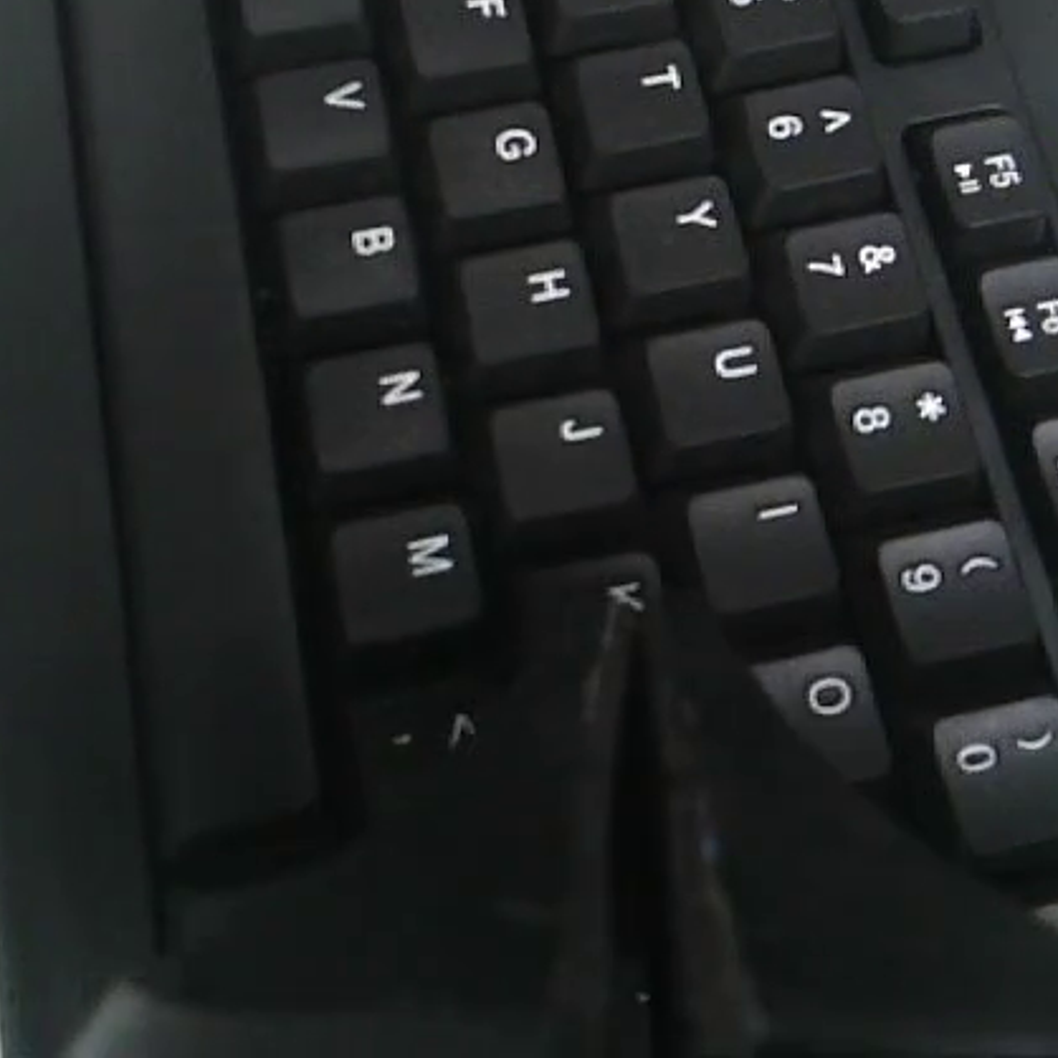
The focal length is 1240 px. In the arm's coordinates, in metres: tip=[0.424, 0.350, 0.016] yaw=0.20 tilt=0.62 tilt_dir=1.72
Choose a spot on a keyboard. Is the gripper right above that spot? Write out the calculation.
Keyboard: pixel (497, 173)
Going straight down, the gripper lands at: (628, 747)
Offset right in the picture ≈ -0.017 m
Offset up in the picture ≈ 0.065 m
Picture right, in the arm's axes = (cos(yaw), sin(yaw)) = (cos(0.20), sin(0.20)) = (0.980, 0.199)
Picture up, in the arm's axes = (-sin(yaw), cos(yaw)) = (-0.199, 0.980)
Move = offset right · picture right + offset up · picture up = -0.017 · (0.980, 0.199) + 0.065 · (-0.199, 0.980) = (-0.030, 0.060) m
New position = tip + move = (0.424, 0.350) + (-0.030, 0.060) = (0.394, 0.410) m
Length of the move = √((-0.030)² + 0.060²) = 0.067 m
Lined up (within 0.02 m)? 0.067 ≥ 0.02, so no
